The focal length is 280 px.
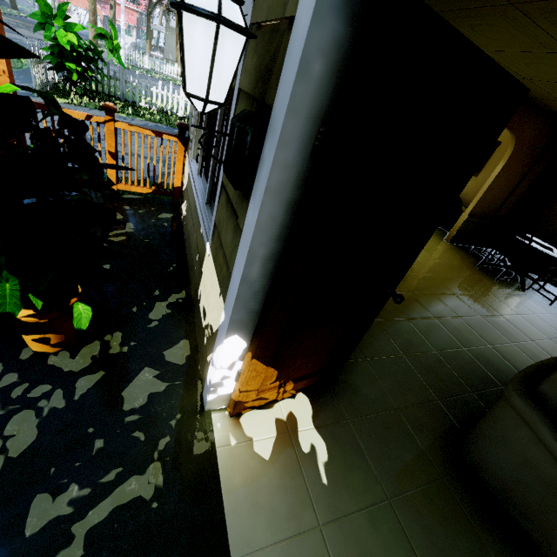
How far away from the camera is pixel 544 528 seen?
164 cm

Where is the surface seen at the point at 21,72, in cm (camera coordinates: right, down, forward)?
(-914, -732, 990)

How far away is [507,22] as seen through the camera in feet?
7.89

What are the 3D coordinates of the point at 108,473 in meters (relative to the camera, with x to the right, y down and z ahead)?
(-0.87, 1.00, 1.43)

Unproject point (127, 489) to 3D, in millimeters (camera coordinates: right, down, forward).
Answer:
(-760, 1062, 1401)

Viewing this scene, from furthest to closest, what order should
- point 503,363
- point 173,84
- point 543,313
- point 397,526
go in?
point 173,84
point 543,313
point 503,363
point 397,526

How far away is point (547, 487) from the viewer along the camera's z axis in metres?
1.61

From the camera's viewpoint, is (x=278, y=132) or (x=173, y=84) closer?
(x=278, y=132)

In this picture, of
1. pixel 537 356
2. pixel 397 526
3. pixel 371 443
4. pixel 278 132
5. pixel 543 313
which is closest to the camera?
pixel 278 132

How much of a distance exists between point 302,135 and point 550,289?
7.79 meters

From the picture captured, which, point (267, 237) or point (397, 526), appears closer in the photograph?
point (267, 237)

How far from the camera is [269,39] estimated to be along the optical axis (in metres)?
1.08

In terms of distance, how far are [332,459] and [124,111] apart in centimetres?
1136

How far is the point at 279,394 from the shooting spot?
1.98 metres

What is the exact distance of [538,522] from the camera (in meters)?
1.66

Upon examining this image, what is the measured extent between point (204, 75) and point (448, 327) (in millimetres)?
3796

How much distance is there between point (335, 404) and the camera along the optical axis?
2.15 m

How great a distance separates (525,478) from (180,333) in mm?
2485

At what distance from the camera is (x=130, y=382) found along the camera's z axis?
6.00 ft

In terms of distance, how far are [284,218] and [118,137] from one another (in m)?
7.81

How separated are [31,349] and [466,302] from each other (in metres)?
5.13

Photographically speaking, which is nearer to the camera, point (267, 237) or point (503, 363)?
point (267, 237)

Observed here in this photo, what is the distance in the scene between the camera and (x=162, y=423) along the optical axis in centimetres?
169
